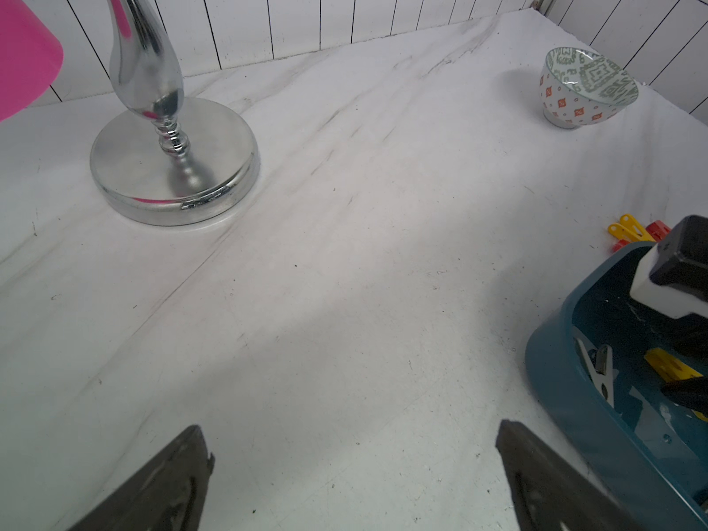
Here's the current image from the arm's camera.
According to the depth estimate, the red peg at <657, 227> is thirty-two centimetres from the camera.
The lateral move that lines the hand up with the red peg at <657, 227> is thirty-four centimetres to the right.
